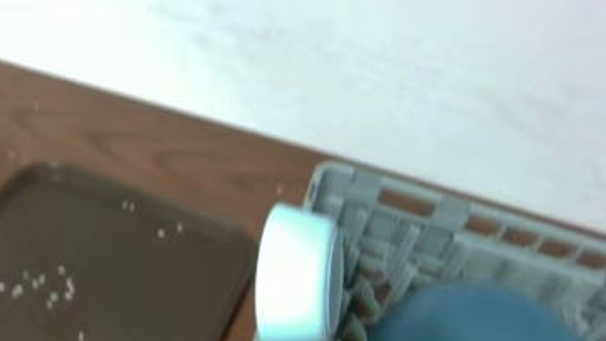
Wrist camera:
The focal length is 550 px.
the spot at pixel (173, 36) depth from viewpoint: 0.705 m
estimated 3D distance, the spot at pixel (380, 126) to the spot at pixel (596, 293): 0.307 m
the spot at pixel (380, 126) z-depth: 0.720 m
